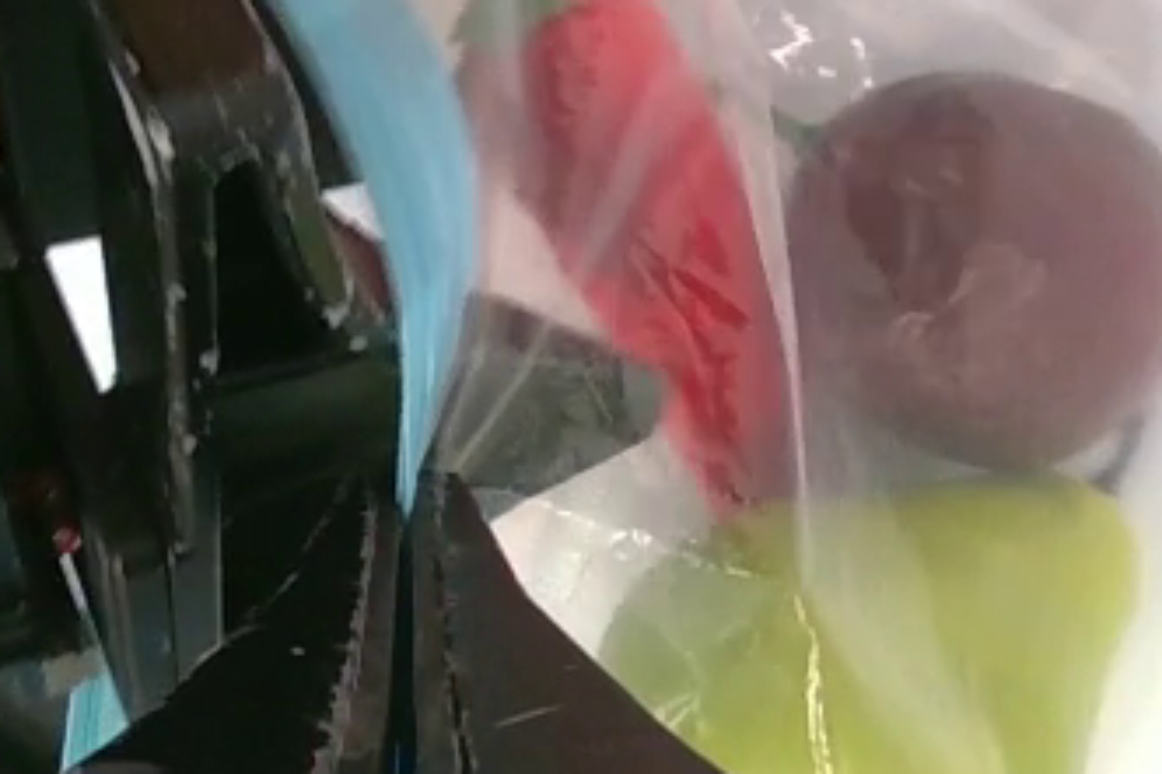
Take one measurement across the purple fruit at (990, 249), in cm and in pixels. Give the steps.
True size: about 7.7 cm
Edge pixels: (933, 451), (1038, 84)
Apparent size = sqrt((1038 - 933)^2 + (451 - 84)^2) = 382 px
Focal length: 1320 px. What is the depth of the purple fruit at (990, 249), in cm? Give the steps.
Depth = focal length * true size / apparent size = 1320 * 7.7 / 382 = 26.6 cm
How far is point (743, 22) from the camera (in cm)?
28.2
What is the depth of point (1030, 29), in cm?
25.7
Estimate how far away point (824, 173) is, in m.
0.282
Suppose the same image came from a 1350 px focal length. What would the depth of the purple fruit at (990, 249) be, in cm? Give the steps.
Depth = focal length * true size / apparent size = 1350 * 7.7 / 382 = 27.2 cm
